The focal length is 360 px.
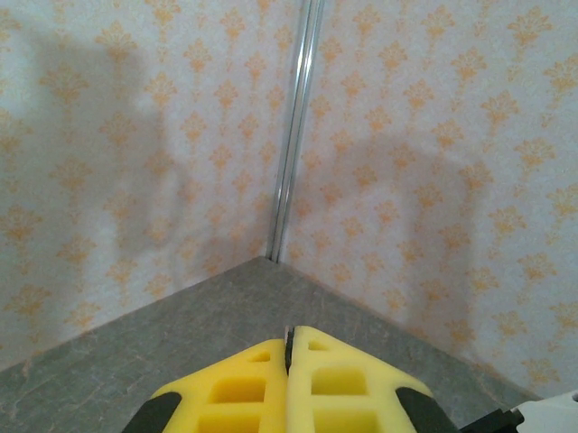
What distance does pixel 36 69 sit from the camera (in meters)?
0.437

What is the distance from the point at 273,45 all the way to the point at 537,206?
1.907ft

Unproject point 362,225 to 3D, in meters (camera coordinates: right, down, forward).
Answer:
(0.178, 0.020, 0.812)

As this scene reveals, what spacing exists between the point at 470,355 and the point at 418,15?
2.199 ft

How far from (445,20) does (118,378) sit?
806mm

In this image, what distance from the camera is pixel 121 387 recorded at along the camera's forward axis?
52.0 cm

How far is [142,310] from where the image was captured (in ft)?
2.242

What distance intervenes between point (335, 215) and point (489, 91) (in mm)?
397

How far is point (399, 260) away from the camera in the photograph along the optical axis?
77.1cm

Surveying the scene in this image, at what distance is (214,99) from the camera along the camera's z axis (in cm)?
66.7

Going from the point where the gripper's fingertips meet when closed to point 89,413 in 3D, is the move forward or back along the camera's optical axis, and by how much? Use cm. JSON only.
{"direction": "forward", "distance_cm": 38.3}

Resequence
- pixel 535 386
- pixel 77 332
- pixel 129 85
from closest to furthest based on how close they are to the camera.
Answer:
pixel 129 85
pixel 77 332
pixel 535 386

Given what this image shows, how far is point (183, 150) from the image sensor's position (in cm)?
65.3

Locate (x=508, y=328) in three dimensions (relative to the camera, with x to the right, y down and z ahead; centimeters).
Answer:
(42.1, 21.0, 66.4)

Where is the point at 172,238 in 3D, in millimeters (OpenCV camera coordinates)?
(-221, 42, 703)

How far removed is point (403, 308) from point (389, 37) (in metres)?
0.568

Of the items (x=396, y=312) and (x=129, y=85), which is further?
(x=396, y=312)

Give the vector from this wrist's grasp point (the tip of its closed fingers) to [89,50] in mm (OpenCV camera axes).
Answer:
(-265, -261, 384)

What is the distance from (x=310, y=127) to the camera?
33.13 inches

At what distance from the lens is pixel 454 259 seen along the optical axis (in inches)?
27.55

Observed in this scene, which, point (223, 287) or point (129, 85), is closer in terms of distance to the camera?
point (129, 85)

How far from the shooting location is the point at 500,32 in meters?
0.578

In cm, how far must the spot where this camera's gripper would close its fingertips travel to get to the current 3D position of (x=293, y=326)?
64.2

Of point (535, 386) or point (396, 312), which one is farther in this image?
point (396, 312)

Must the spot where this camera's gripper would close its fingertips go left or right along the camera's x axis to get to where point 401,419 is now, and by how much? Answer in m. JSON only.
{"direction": "right", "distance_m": 0.017}

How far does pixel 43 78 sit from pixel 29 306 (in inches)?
12.96

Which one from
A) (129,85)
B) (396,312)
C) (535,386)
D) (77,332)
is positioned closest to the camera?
(129,85)
